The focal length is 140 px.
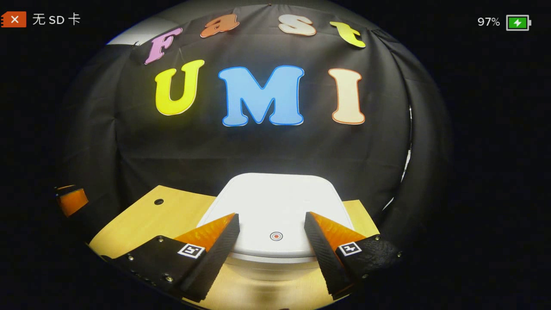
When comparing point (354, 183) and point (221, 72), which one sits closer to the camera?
point (221, 72)

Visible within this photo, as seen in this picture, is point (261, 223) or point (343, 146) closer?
point (261, 223)

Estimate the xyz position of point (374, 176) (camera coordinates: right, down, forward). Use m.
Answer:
(0.529, 0.107, 0.579)

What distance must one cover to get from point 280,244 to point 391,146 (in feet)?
2.429

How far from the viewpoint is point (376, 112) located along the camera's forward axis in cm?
47.3

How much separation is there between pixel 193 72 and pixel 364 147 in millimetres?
864

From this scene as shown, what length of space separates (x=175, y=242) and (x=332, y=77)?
660 millimetres

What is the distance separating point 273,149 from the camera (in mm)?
557

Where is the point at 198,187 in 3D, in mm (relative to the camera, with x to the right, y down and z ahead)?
(-394, 172, 629)

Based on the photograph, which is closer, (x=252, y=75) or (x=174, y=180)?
(x=252, y=75)

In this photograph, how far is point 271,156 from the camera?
1.867 feet

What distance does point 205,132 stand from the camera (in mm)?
526

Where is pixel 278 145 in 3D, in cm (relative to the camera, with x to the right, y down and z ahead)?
(2.0, -5.8, 55.2)

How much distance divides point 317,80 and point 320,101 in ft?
0.329

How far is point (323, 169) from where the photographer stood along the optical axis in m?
0.586

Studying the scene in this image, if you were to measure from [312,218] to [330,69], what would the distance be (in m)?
0.599

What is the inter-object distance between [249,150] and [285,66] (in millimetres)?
416

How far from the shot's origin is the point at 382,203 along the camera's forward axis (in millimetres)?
617

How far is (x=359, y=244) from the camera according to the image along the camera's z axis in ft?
0.209

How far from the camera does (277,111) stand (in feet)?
1.636

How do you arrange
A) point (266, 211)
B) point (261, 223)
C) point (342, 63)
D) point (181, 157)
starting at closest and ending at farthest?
1. point (261, 223)
2. point (266, 211)
3. point (342, 63)
4. point (181, 157)

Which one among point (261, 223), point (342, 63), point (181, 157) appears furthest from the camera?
point (181, 157)

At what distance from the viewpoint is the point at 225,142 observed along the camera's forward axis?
1.788ft
